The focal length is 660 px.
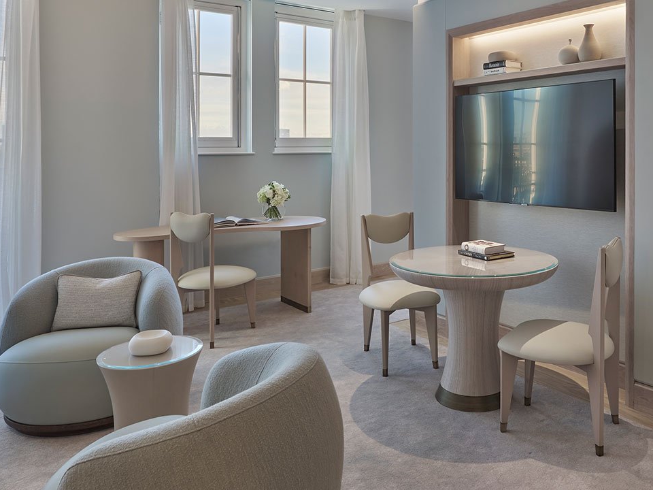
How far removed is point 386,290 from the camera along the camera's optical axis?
3.70 m

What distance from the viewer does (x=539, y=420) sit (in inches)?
112

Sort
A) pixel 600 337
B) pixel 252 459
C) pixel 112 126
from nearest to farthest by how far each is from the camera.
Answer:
pixel 252 459, pixel 600 337, pixel 112 126

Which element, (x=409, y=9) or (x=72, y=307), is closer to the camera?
(x=72, y=307)

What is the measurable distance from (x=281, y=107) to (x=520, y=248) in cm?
306

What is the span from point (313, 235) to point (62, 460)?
145 inches

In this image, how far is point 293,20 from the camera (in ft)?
19.2

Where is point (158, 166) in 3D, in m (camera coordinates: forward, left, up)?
(5.24, 1.24, 0.59)

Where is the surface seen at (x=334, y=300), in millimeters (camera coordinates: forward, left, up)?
(5571, -84, -463)

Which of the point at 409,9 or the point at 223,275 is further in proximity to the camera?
the point at 409,9

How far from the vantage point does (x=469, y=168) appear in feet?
13.2

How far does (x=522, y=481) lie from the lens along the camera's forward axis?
2318mm

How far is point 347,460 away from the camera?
2600 mm

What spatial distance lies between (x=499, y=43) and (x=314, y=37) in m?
2.49

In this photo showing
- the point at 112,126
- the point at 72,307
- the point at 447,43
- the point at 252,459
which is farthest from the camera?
the point at 112,126

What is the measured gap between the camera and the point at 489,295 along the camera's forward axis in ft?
9.96

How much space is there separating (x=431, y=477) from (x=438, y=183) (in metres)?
2.27

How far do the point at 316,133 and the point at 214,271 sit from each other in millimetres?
1957

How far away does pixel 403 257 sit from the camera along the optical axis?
10.7 ft

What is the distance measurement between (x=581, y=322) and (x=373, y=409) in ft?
4.22

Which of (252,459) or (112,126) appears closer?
(252,459)

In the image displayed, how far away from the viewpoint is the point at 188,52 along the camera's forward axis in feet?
17.0

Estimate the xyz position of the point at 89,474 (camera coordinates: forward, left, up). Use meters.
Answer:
(1.29, 0.42, -0.42)
